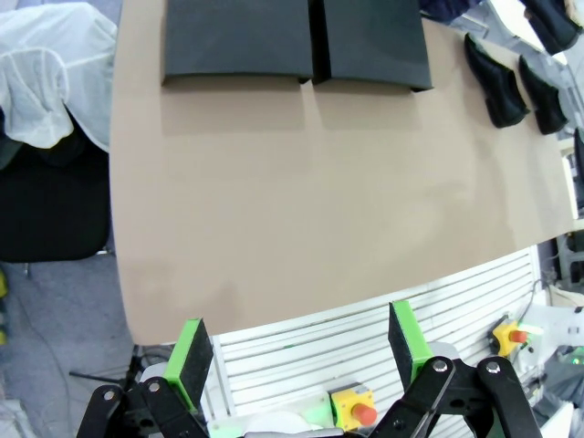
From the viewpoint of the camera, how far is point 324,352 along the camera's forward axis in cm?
61.9

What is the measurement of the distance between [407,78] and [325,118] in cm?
16.6

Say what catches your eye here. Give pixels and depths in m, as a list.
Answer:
- stand (292, 41): 0.438 m

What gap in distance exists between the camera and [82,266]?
1.105 m

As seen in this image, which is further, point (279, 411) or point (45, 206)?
point (45, 206)

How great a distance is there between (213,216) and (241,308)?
13.2 centimetres

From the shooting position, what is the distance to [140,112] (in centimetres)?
42.5

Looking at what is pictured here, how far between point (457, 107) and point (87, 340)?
1450mm

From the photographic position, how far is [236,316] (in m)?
0.437

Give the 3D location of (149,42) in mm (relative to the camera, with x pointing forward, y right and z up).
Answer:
(439, -235, 293)

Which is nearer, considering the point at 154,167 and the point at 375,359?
the point at 154,167

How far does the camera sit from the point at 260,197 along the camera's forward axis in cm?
47.1

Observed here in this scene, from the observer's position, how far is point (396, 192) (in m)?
0.551

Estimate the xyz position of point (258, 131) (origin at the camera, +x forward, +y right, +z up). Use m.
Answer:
(0.482, -0.055, 0.139)

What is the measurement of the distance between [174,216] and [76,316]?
102.2 centimetres

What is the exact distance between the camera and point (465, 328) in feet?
2.447

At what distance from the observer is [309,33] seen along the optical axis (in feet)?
1.463

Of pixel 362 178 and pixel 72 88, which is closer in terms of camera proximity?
pixel 362 178
